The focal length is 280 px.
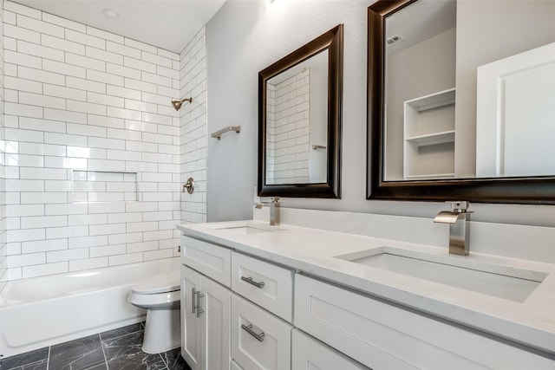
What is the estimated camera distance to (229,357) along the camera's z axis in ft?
3.66

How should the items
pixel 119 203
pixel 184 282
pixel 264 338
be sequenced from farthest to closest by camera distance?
pixel 119 203, pixel 184 282, pixel 264 338

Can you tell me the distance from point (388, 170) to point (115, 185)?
2552 mm

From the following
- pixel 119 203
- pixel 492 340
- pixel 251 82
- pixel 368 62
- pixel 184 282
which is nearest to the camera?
pixel 492 340

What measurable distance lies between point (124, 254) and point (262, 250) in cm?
233

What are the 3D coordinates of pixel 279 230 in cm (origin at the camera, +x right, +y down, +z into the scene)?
(1, 23, 140)

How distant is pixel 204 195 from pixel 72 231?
46.9 inches

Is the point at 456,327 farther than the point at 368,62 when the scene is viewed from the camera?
No

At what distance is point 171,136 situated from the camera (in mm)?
2984

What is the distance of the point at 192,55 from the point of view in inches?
110

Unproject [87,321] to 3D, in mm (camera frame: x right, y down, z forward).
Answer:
(-1426, 1026, 2062)

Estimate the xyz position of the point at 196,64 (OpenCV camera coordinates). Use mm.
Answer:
(-794, -1181, 2697)

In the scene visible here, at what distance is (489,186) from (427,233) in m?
0.24

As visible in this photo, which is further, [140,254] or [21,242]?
[140,254]

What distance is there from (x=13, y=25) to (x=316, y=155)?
8.75 ft

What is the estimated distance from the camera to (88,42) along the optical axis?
251cm

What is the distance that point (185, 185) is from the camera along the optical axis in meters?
2.69

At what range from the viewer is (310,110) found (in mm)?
1480

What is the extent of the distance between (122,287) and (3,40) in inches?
84.5

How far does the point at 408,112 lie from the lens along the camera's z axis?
3.51 feet

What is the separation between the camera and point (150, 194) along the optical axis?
284cm

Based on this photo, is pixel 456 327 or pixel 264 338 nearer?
pixel 456 327

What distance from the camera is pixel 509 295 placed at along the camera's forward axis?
69 cm
